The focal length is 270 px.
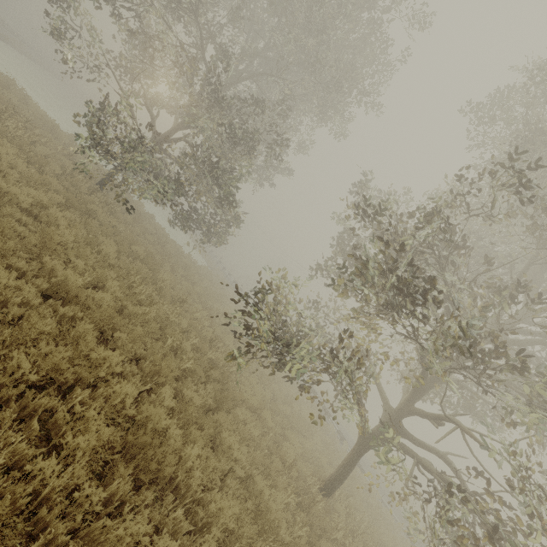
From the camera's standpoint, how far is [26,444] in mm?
3293

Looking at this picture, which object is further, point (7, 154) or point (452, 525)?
point (7, 154)

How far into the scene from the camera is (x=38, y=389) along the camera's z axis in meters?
3.91

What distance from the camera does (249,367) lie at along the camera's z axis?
13461 millimetres

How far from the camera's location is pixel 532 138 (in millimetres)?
8445

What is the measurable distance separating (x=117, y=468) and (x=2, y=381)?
1.81 metres

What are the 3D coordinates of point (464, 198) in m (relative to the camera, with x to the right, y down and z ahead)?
(4.23, -1.66, 6.05)

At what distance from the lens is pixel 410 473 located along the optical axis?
7.67m

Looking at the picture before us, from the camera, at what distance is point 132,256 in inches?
433

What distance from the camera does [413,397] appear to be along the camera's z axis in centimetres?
882

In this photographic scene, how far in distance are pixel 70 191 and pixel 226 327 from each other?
9.08m

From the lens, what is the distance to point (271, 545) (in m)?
5.25

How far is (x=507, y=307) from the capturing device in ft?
21.1

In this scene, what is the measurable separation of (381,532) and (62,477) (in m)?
13.9

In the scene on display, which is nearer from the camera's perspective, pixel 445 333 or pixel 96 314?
pixel 445 333

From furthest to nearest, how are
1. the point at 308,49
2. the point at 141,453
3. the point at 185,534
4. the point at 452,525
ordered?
the point at 308,49 → the point at 452,525 → the point at 185,534 → the point at 141,453

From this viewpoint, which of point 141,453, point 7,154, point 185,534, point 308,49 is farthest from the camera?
point 308,49

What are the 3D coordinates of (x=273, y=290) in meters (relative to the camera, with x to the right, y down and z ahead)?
(-0.01, 0.46, 7.49)

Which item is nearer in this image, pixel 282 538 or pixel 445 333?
pixel 445 333

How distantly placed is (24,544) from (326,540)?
746 centimetres

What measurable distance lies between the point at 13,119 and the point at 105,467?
12.3 meters

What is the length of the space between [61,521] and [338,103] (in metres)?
15.8

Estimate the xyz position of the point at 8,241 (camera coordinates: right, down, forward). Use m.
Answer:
(-4.77, -0.58, 4.93)
